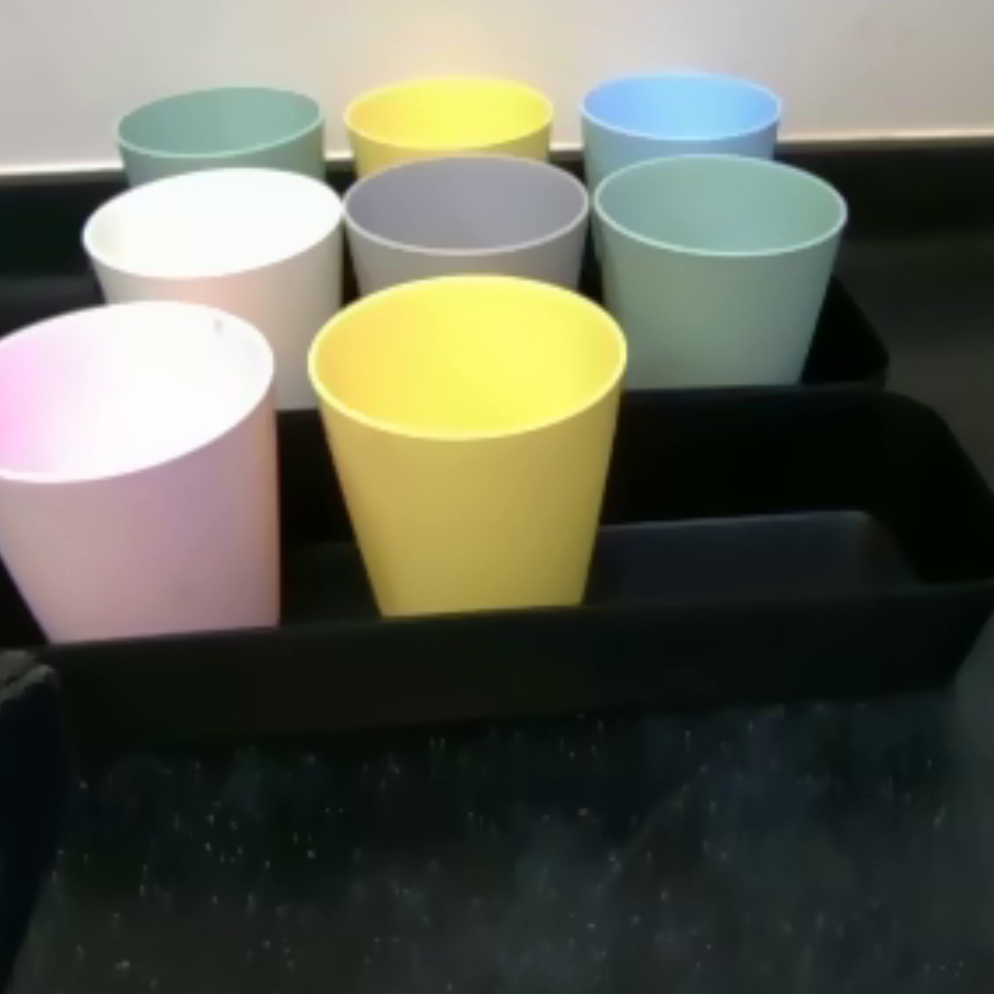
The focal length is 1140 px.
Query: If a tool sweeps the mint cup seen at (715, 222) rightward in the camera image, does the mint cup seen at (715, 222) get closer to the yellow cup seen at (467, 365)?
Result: no
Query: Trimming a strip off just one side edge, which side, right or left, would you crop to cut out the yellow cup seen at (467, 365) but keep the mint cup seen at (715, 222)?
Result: left
